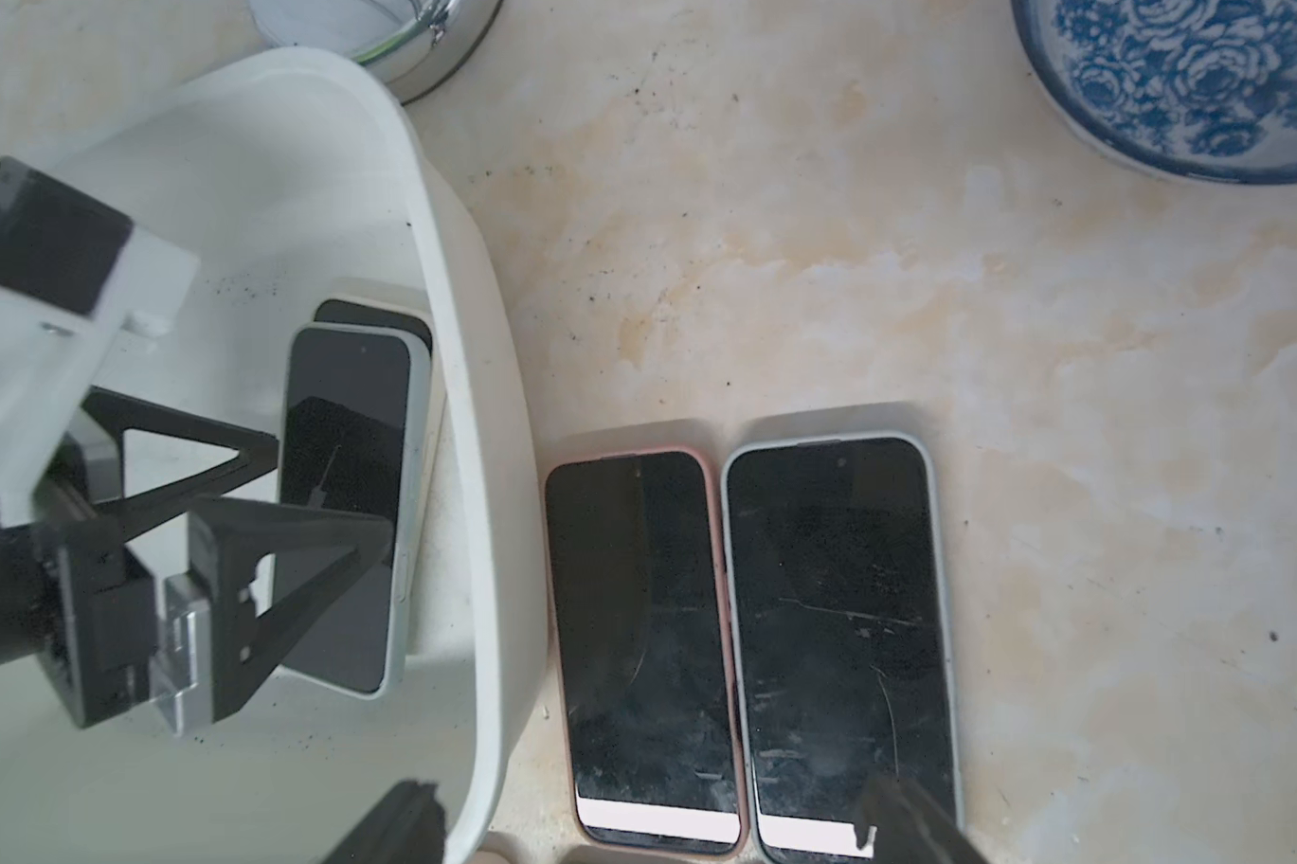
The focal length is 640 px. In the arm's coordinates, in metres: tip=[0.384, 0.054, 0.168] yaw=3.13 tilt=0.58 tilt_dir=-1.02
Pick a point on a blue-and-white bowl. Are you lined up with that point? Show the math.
Blue-and-white bowl: at (1290, 1)
Where the gripper would land: (790, 577)
Offset right in the picture ≈ 0.141 m
Offset up in the picture ≈ 0.166 m
Picture right, in the arm's axes = (cos(yaw), sin(yaw)) = (cos(3.13), sin(3.13)) = (-1.000, 0.012)
Picture up, in the arm's axes = (-sin(yaw), cos(yaw)) = (-0.012, -1.000)
Move = offset right * picture right + offset up * picture up = 0.141 * (-1.000, 0.012) + 0.166 * (-0.012, -1.000) = (-0.143, -0.164) m
New position = tip + move = (0.384, 0.054) + (-0.143, -0.164) = (0.241, -0.110) m
Length of the move = sqrt((-0.143)^2 + (-0.164)^2) = 0.218 m
Lined up (within 0.02 m)? 0.218 >= 0.02, so no
